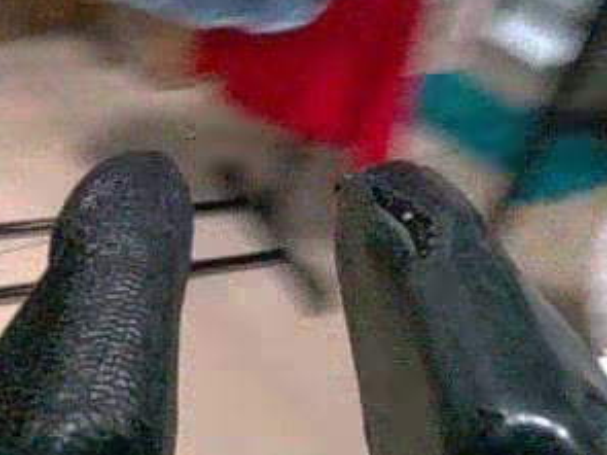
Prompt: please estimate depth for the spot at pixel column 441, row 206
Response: 82mm.

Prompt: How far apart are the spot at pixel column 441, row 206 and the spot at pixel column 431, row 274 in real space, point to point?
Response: I get 10mm.

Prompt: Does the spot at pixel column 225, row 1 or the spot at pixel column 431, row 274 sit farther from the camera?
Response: The spot at pixel column 225, row 1, I'd say.

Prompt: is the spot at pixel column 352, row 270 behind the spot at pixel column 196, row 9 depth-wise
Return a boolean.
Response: false

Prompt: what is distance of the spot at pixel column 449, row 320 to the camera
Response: Roughly 70mm.

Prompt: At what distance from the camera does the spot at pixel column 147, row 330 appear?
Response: Roughly 67mm.

